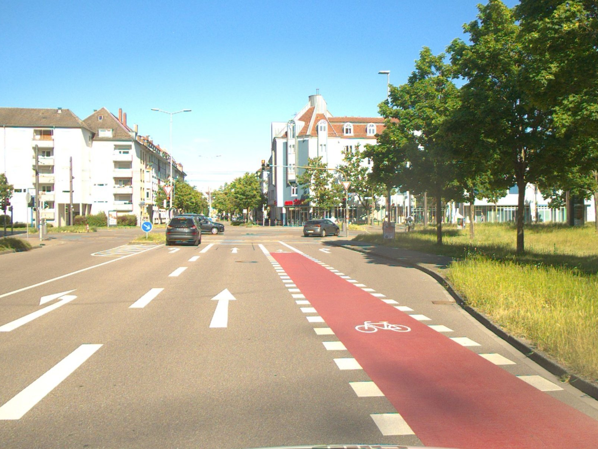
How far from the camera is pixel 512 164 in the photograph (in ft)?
68.7

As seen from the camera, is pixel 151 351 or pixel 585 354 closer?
pixel 585 354

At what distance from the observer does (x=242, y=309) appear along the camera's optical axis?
10.9 meters

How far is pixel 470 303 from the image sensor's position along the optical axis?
426 inches

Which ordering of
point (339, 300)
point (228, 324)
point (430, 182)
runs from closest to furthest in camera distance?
point (228, 324) → point (339, 300) → point (430, 182)

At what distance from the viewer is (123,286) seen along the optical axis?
47.9 feet

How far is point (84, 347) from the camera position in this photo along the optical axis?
25.1 ft

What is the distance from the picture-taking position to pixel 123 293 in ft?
43.5

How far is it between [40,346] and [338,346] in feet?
12.3

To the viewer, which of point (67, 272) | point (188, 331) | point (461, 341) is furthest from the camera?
point (67, 272)

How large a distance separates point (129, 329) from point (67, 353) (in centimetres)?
165

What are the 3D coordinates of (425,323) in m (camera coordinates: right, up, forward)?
(1.99, -1.47, 9.42)

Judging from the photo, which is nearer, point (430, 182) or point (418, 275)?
point (418, 275)

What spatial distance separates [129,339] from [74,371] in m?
1.80

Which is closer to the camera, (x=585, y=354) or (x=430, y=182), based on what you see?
(x=585, y=354)

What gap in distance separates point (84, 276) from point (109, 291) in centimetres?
385

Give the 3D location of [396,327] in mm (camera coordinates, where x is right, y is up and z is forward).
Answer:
(1469, -1470, 9007)

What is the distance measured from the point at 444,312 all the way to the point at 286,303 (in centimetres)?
317

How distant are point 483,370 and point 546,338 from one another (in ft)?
4.45

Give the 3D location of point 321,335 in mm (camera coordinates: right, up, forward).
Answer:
(309, -1473, 8410)

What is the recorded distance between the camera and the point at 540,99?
14363 millimetres

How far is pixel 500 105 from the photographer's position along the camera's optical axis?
19654 millimetres

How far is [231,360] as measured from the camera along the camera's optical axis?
7.00m
